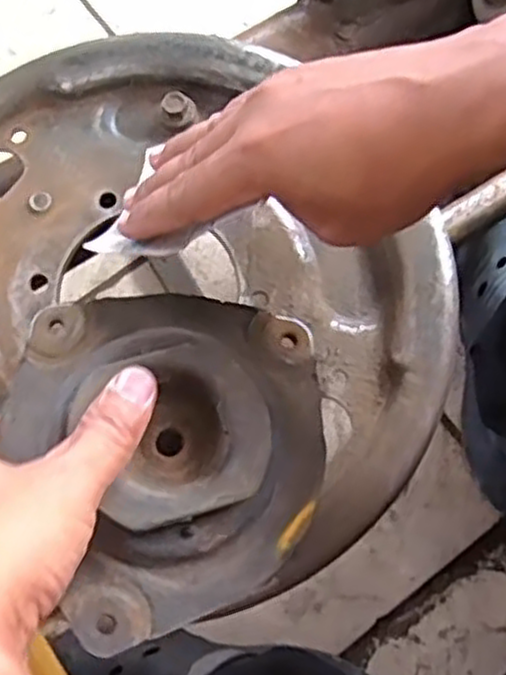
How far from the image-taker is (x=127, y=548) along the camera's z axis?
1.011 ft

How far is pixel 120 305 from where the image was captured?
13.61 inches

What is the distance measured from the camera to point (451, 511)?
2.291 ft

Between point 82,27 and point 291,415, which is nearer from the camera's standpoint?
point 291,415

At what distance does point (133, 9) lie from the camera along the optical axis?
33.74 inches

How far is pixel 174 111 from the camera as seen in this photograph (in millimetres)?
403

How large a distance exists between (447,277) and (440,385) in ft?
0.180

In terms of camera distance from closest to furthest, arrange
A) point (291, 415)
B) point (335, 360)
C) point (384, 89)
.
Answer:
point (384, 89) → point (291, 415) → point (335, 360)

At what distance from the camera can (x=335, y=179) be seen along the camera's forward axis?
27.3 centimetres

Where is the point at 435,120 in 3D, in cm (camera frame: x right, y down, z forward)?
(6.2, -7.4, 25.7)

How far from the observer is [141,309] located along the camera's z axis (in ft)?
1.131

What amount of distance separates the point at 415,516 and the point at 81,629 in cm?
45.0

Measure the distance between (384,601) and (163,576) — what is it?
0.422 m

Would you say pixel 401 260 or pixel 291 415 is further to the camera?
pixel 401 260

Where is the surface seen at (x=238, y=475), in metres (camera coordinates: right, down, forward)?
(-0.006, 0.054, 0.308)

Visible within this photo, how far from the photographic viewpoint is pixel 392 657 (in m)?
0.669

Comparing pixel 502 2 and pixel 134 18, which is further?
pixel 134 18

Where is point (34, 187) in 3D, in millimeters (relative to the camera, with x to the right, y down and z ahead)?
(-118, -81, 405)

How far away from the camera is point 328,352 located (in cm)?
38.1

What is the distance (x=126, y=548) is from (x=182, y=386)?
0.070 metres

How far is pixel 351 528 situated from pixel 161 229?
0.513ft

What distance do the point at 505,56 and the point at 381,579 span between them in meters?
0.529

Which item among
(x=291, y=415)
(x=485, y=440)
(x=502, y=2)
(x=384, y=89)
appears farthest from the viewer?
(x=485, y=440)
